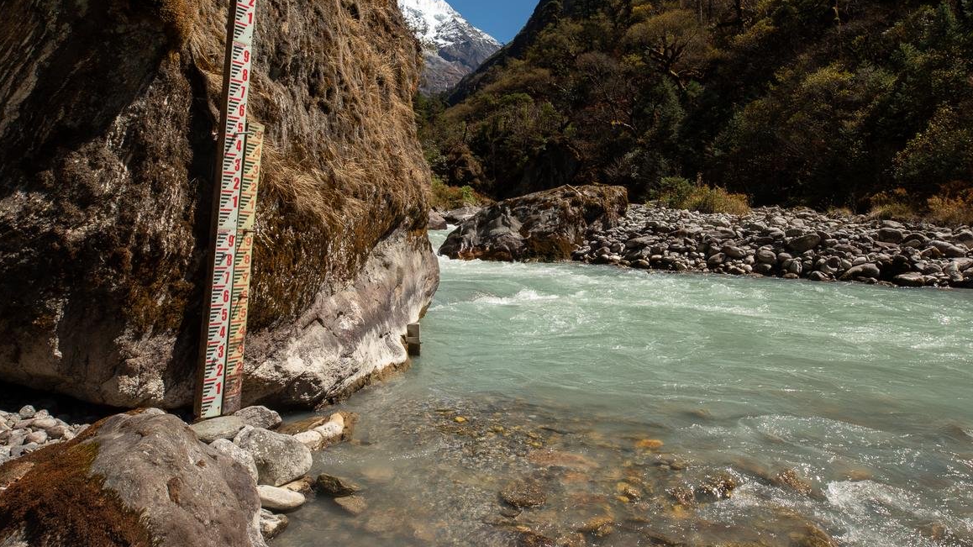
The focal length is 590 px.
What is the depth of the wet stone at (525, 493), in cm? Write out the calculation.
Opposite edges: (500, 493), (545, 493)
True size ~ 23.2 cm
Apparent size = 545 - 500 = 45 px
Distance from the camera = focal length * true size / apparent size = 590 * 23.2 / 45 = 304.2 cm
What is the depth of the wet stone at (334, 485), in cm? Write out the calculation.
Opposite edges: (315, 480), (358, 491)
True size ~ 22.9 cm
Apparent size = sqrt((358 - 315)**2 + (491 - 480)**2) = 44 px
Distance from the camera = focal length * true size / apparent size = 590 * 22.9 / 44 = 307.1 cm
